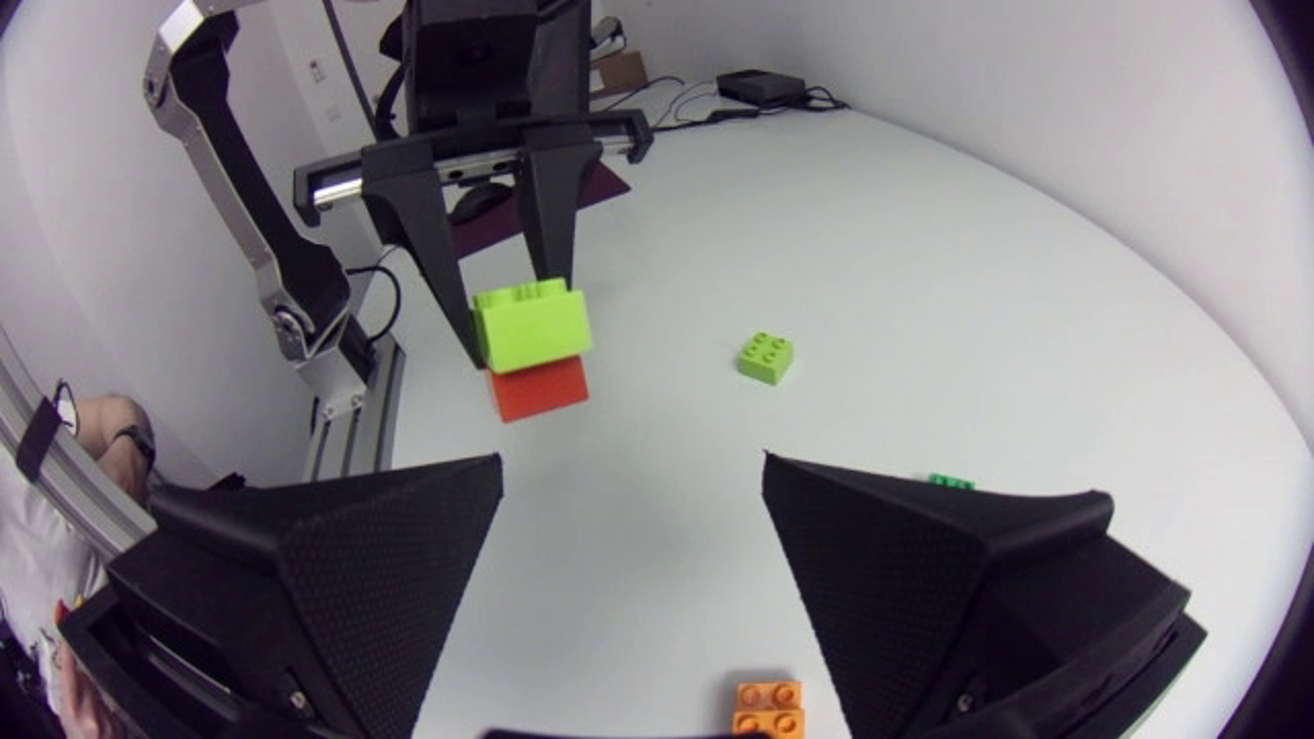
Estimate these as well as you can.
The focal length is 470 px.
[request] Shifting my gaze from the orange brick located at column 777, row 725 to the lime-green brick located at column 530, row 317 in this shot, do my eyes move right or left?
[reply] left
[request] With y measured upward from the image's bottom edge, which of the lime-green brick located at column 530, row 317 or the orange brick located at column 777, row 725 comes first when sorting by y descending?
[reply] the lime-green brick
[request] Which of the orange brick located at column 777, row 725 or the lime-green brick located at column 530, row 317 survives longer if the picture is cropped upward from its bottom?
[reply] the lime-green brick
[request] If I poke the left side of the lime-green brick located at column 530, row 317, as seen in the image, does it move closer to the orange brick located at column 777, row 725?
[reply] yes
